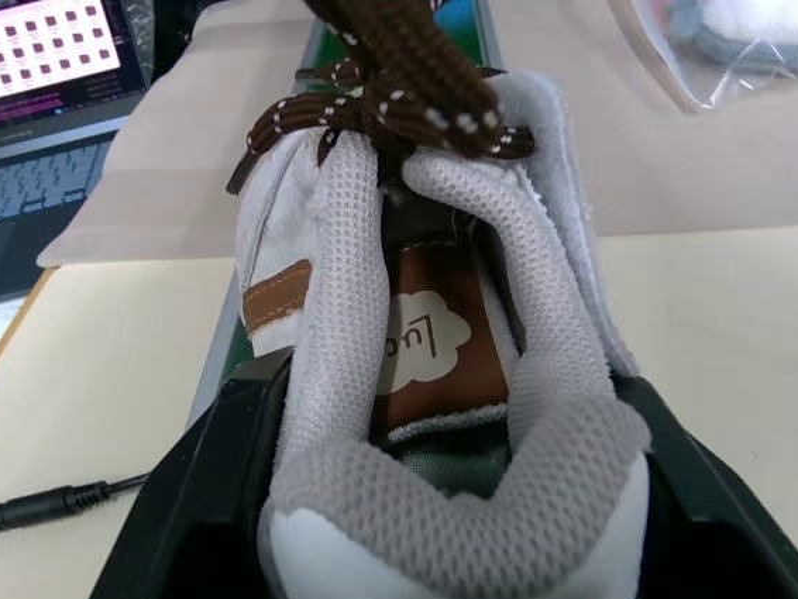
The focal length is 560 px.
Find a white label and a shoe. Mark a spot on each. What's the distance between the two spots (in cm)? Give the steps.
White label: pixel (427, 334), depth ≈ 8.4 cm
Shoe: pixel (504, 513), depth ≈ 5.6 cm
Gap in the image plane ≈ 1.9 cm
Depth gap = 8.4 − 5.6 = 2.8 cm
Total distance = √(gap in the image plane² + depth gap²) = √(1.9² + 2.8²) = 3.4 cm
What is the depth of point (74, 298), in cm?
27.3
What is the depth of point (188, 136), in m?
0.366
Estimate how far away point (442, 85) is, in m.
0.068
